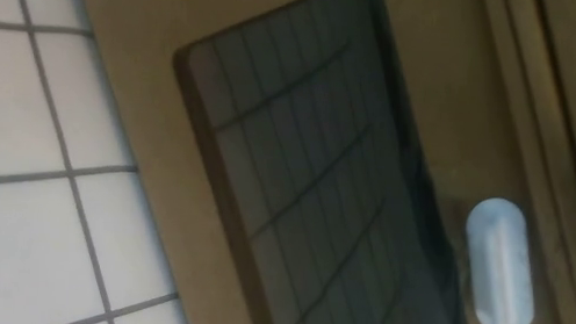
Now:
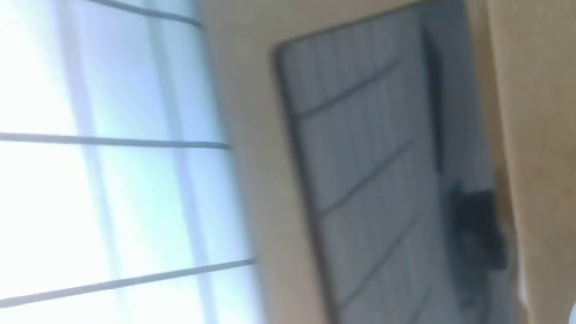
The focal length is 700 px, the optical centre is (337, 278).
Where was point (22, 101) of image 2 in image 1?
out of view
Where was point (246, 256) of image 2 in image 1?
[166, 291]
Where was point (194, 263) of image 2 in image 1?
[98, 308]
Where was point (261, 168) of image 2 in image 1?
[165, 195]
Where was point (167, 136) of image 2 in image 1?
[53, 165]
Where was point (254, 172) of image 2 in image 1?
[158, 199]
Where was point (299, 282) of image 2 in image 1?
[220, 322]
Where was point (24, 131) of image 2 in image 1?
out of view
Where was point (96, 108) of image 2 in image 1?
out of view
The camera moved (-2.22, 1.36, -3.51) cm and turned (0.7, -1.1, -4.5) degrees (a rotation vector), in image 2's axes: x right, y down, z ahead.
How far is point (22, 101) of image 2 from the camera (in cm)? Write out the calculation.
In image 1: out of view, so can't triangulate
Depth: about 22.9 cm
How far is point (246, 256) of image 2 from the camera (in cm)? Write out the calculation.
In image 1: (166, 291)
Lens distortion: small
Without the rotation = (166, 291) rotated by (-0.7, 1.1, 4.5) degrees = (179, 287)
Disparity in x = 179 - 246 = -67 px
Pixels from centre = 179 - 337 = -158 px
Depth = (focal length * move right - pixels from centre * move ahead) / disparity = (700 * (-2.22) - (-158) * (-3.51)) / (-67) = (-1554 - 554.58) / (-67) = -2108.58 / (-67) = 31.5 cm
